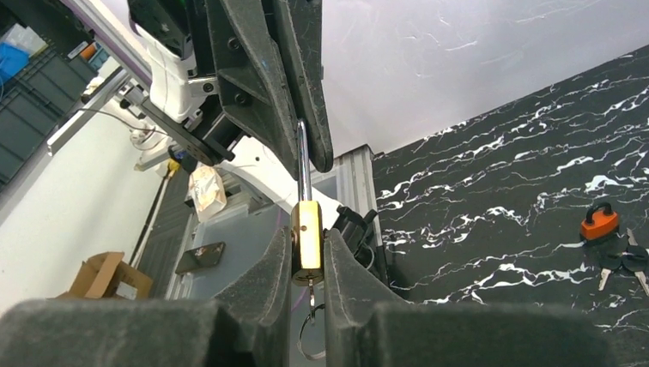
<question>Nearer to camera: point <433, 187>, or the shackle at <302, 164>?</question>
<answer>the shackle at <302, 164></answer>
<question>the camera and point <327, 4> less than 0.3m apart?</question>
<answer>no</answer>
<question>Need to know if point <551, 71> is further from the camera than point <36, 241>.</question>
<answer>no</answer>
